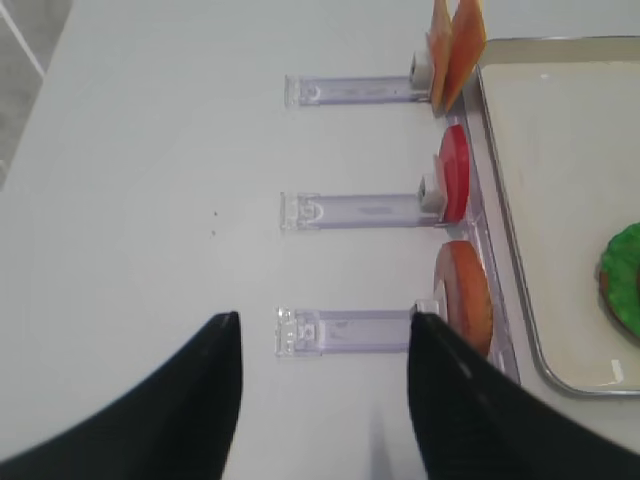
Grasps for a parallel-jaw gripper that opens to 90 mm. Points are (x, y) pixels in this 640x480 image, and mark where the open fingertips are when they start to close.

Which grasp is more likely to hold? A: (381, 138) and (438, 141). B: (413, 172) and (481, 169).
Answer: B

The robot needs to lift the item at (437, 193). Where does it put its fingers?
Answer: [[421, 173], [474, 173]]

